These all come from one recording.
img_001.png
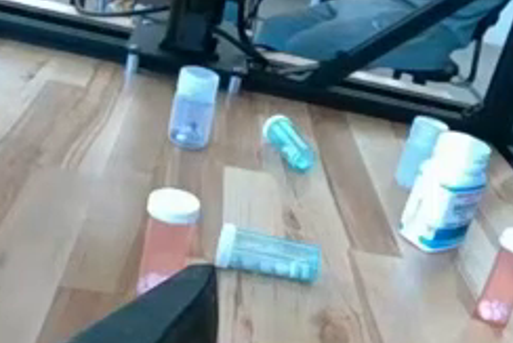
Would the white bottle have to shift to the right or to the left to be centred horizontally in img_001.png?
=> Left.
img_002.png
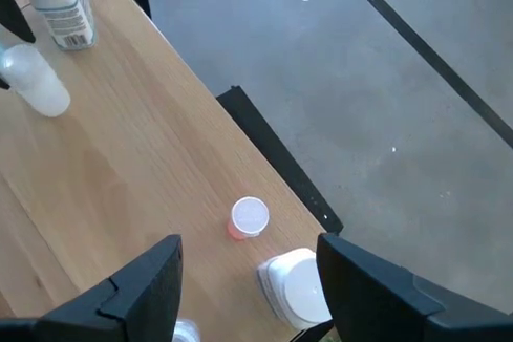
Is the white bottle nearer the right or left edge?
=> Left.
